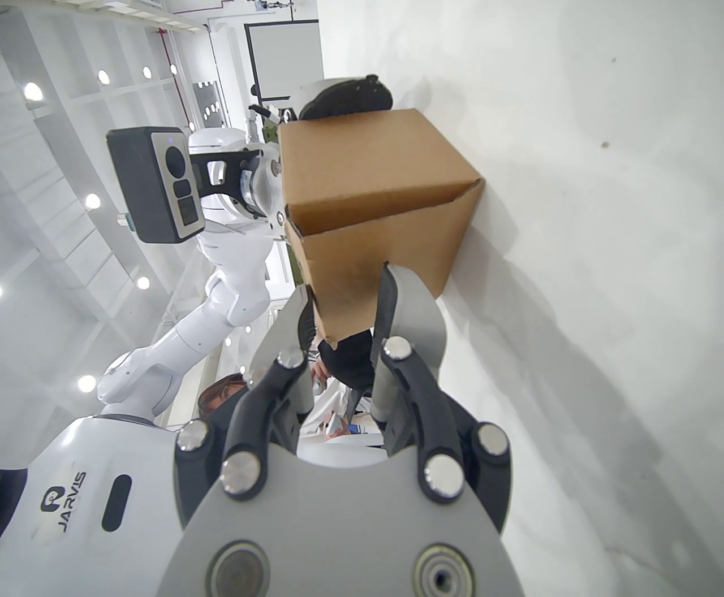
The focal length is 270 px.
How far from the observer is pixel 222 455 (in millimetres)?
65

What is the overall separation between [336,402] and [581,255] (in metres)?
1.026

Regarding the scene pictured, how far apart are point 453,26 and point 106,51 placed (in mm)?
6358

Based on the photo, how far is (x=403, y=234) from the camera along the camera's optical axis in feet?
0.371

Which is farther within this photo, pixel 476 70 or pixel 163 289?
pixel 163 289

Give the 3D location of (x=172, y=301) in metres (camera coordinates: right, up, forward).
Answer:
(-3.579, -0.393, 4.947)

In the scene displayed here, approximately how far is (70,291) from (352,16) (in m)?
5.466

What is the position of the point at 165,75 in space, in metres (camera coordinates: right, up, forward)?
(-3.799, 3.921, 4.865)

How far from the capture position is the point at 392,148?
127mm

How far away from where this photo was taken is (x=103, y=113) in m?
3.827

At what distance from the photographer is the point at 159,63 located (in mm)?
4695

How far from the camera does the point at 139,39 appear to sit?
4223mm

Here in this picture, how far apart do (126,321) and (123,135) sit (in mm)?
5560

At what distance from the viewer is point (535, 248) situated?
0.090 m

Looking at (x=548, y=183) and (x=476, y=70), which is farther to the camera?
(x=476, y=70)

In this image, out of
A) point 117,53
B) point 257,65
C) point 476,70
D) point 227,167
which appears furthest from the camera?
point 117,53

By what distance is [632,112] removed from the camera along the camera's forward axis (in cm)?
5.4

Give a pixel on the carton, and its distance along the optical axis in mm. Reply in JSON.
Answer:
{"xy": [372, 186], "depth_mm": 108}
